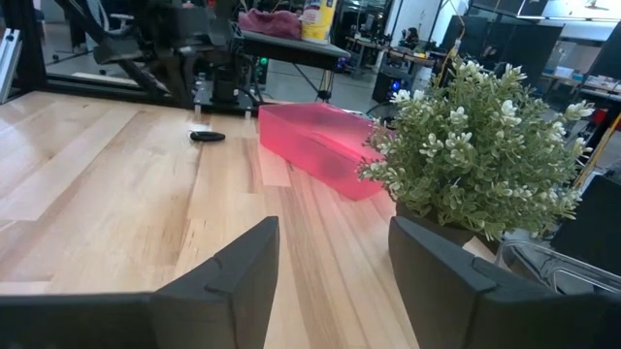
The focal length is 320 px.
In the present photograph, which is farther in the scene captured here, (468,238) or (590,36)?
(590,36)

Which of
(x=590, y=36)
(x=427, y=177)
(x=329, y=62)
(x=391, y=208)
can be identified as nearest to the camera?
(x=427, y=177)

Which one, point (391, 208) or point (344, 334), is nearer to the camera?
point (344, 334)

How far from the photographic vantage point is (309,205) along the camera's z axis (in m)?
0.433

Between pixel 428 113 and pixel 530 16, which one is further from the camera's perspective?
pixel 530 16

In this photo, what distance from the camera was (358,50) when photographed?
491.9cm

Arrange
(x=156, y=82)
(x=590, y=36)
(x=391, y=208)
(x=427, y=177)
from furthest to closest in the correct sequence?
(x=590, y=36), (x=156, y=82), (x=391, y=208), (x=427, y=177)

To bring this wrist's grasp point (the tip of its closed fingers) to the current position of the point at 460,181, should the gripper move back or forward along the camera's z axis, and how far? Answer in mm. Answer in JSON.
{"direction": "forward", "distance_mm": 142}

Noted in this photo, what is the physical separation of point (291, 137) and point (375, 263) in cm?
26.0

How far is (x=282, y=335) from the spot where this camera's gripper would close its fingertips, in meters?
0.183

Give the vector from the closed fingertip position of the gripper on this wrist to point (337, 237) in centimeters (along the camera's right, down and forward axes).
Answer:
(2.5, 5.5, 27.0)

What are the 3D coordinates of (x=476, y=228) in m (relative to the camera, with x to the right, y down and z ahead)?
(0.141, 0.043, 0.260)

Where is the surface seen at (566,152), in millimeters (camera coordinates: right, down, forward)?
(201, -19, 242)

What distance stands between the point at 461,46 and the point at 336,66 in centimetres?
405.5

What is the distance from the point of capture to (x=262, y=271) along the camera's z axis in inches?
3.00

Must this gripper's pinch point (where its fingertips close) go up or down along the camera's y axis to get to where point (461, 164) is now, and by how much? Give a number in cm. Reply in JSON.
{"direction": "up", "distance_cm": 2.7}

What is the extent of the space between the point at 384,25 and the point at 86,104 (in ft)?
16.041

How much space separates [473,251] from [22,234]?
0.500m

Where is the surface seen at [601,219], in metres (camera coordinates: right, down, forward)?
(1.711, 0.251, 1.817)

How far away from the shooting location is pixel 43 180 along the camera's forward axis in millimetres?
367

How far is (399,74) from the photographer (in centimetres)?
474.3

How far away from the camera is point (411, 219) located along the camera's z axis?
0.294 meters

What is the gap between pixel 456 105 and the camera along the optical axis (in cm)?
26.5

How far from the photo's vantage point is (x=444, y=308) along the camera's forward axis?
7.3 cm

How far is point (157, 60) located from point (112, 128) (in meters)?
0.180

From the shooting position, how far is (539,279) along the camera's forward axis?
36.3 centimetres

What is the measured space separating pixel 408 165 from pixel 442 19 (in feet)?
16.956
